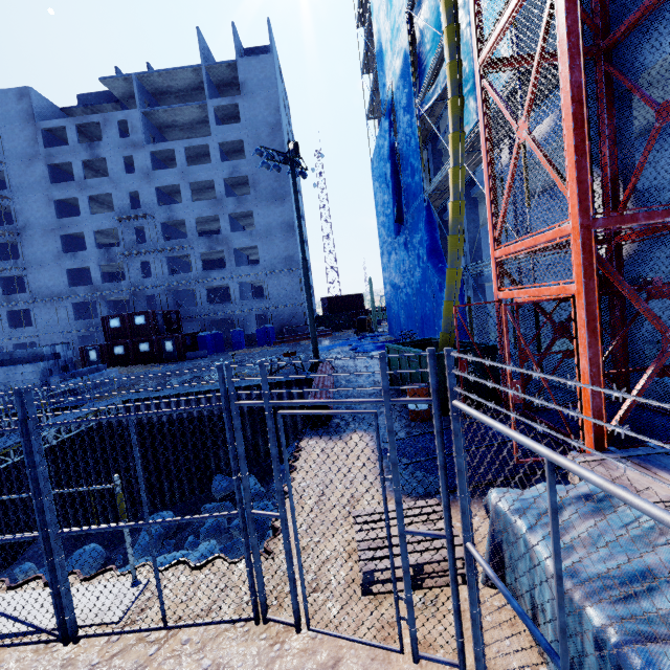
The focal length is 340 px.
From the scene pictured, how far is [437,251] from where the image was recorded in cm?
1414

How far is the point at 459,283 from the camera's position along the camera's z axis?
33.8 feet

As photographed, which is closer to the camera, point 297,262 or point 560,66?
point 560,66

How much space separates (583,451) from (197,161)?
1972 inches

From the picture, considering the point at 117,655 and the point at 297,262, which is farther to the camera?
the point at 297,262

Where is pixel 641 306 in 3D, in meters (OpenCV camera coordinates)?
(4.50, -0.42, 4.93)

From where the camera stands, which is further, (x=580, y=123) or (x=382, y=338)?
(x=382, y=338)

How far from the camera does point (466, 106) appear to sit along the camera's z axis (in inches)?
405

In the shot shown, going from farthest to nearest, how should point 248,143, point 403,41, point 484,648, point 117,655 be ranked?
point 248,143
point 403,41
point 117,655
point 484,648

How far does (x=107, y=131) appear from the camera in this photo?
38.4 m

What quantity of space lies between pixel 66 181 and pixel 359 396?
5055cm

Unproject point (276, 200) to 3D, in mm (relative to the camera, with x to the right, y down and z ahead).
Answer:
(-6742, -15611, 38875)

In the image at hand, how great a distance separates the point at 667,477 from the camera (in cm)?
372

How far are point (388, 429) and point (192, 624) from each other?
3023 millimetres

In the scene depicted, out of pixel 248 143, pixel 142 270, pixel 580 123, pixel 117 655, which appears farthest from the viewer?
pixel 142 270

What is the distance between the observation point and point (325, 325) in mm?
46875

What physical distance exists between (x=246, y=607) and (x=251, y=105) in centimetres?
4587

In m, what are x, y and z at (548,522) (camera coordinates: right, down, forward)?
(1.95, 1.72, 3.07)

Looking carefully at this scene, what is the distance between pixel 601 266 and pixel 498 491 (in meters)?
3.68

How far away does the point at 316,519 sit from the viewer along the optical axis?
512 centimetres

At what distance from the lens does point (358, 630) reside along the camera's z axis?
3275 mm

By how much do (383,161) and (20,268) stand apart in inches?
1733

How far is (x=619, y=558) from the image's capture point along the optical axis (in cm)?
255
